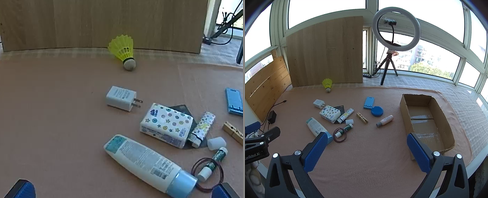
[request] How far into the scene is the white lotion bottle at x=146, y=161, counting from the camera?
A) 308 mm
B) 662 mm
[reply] A
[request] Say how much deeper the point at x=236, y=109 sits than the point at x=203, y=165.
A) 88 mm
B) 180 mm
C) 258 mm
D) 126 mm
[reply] A
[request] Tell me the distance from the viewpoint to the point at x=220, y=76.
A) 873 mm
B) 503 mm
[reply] B
